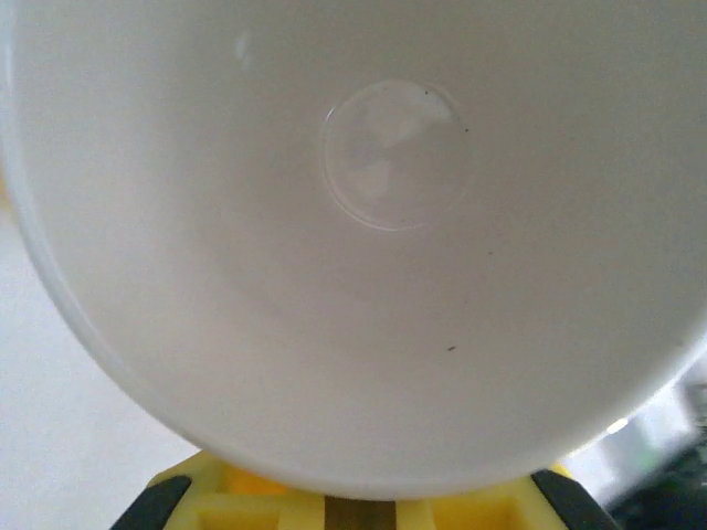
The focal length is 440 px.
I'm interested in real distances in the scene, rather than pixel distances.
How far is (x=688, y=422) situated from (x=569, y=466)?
212mm

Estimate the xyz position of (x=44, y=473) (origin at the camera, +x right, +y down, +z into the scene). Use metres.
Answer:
(-0.175, 0.118, 0.243)

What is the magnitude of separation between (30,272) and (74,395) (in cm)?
8.0

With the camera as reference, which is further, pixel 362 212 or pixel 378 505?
pixel 362 212

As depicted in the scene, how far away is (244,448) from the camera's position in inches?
2.08

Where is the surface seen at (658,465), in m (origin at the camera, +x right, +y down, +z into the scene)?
(0.337, 0.222, 0.475)

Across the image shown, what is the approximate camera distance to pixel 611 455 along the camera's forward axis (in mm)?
446

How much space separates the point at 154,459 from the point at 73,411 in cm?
5.6

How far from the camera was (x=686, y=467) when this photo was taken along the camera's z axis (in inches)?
18.89

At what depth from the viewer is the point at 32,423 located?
0.245m

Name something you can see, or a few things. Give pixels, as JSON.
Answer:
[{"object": "mug", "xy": [387, 276]}]

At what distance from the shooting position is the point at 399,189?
0.124 metres

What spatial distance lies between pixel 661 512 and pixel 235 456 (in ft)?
1.829

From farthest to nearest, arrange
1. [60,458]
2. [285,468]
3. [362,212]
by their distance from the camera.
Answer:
1. [60,458]
2. [362,212]
3. [285,468]

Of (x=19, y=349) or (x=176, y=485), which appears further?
(x=19, y=349)

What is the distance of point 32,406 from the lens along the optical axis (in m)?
0.247

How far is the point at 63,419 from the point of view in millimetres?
252

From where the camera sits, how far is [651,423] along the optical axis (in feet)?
1.590
